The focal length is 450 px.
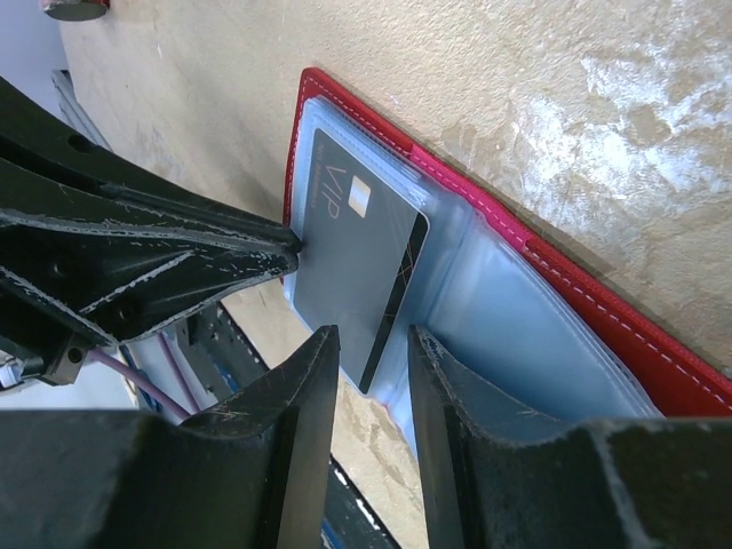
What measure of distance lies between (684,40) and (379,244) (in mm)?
84

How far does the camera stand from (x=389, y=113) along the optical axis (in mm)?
135

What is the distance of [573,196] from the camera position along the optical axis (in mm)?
99

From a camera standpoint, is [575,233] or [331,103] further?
[331,103]

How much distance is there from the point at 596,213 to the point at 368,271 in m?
0.070

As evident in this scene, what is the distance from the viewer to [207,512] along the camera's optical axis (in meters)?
0.047

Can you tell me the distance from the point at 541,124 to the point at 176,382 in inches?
19.44

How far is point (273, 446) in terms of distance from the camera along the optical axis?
0.202ft

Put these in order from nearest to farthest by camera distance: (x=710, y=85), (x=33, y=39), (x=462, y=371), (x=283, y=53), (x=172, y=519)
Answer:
(x=172, y=519), (x=710, y=85), (x=462, y=371), (x=283, y=53), (x=33, y=39)

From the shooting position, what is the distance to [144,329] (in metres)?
0.177

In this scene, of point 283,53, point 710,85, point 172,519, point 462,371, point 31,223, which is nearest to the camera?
point 172,519

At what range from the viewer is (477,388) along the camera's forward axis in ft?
0.300

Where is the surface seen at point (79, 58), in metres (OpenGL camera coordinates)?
(-0.281, 0.211, -0.422)

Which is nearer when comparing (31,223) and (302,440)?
(302,440)

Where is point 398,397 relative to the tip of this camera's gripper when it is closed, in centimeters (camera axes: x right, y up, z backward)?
(1.0, -2.4, -1.4)

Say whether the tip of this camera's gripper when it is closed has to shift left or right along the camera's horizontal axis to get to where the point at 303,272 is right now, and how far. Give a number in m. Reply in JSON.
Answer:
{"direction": "left", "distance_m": 0.027}

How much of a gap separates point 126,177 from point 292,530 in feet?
0.428

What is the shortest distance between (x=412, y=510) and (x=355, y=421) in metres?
0.047

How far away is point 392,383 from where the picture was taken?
0.161 m

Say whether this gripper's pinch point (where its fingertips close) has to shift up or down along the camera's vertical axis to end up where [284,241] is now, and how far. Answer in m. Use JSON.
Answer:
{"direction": "up", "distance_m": 0.032}

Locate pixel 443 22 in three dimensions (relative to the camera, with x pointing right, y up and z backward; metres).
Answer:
(0.017, 0.064, -0.111)

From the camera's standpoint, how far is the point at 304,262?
17.6 cm

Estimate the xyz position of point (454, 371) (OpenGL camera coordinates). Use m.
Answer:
(0.018, -0.020, -0.101)

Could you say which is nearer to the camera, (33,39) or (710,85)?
(710,85)

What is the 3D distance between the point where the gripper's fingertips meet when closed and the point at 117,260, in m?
0.096

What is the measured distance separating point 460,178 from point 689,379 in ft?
0.222

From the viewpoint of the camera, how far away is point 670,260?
8.8cm
